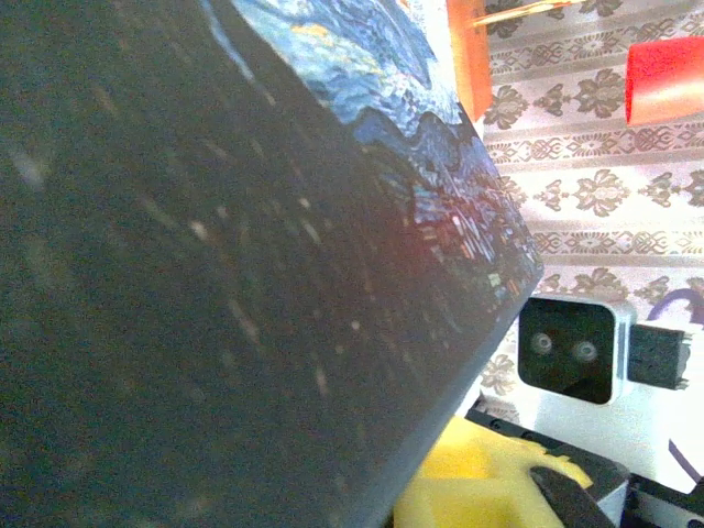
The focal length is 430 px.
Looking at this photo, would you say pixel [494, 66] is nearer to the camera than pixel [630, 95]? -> no
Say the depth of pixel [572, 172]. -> In camera coordinates, pixel [572, 172] has a depth of 0.625 metres.
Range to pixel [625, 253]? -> The camera is separated from pixel [625, 253] by 0.598 metres.
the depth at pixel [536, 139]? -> The estimated depth of pixel [536, 139] from the camera is 0.647 metres.
